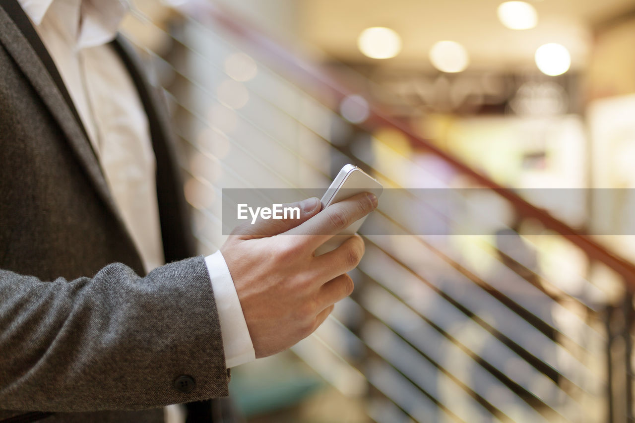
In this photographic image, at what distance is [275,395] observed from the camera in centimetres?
188

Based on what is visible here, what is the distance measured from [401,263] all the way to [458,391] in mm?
1890

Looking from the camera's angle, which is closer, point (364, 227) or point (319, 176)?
point (364, 227)

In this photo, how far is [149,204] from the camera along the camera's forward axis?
860 mm

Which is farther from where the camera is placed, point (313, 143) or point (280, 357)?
point (313, 143)

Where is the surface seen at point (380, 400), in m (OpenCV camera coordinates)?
(0.27, 0.81, 2.07)

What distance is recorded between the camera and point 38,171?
0.60m

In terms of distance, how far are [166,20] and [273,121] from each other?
1068mm

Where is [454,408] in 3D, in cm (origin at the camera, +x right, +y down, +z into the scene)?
(78, 112, 273)

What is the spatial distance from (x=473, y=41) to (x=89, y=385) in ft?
17.8

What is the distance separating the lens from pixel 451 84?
18.9 feet

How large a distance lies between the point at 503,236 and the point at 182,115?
80.0 inches

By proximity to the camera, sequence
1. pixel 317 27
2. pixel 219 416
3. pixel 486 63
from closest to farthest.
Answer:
pixel 219 416 → pixel 317 27 → pixel 486 63

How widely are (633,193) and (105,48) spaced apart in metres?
3.96

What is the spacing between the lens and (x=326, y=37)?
507 centimetres

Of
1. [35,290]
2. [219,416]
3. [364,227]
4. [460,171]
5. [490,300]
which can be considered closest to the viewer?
[35,290]

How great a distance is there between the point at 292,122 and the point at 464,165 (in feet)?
6.97

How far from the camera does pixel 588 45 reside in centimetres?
450

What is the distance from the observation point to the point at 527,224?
1868mm

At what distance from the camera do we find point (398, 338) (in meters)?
2.61

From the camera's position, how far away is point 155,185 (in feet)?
2.99

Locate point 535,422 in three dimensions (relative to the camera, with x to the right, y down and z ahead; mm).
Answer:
(1147, 1112, 2541)

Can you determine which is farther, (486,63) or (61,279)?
(486,63)
